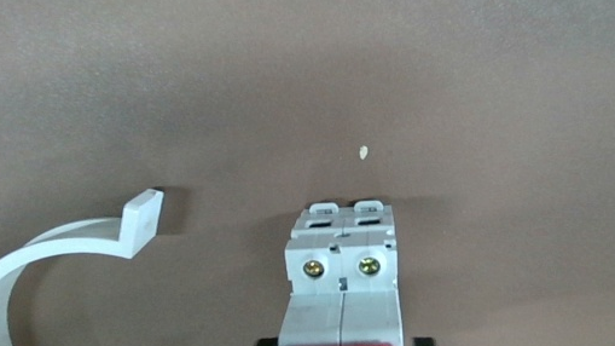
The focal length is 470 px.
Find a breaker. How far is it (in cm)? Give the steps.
Location: (342, 327)
Opposite edges: (281, 331), (401, 325)
Span in pixels = sqrt((401 - 281)^2 + (331 - 325)^2) = 120 px
Actual span: about 3.6 cm
Depth = focal length * actual span / span in pixels = 470 * 3.6 / 120 = 14.1 cm
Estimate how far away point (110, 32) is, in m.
0.168
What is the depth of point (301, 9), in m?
0.165
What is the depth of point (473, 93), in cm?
17.5
